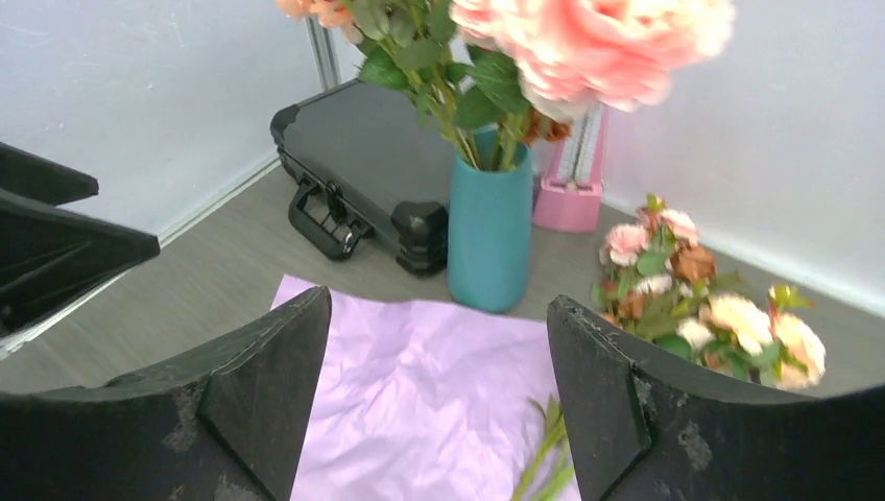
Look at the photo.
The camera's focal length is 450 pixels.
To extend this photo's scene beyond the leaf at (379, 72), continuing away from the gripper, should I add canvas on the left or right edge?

Left.

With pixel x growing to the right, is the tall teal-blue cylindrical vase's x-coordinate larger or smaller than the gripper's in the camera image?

Larger.

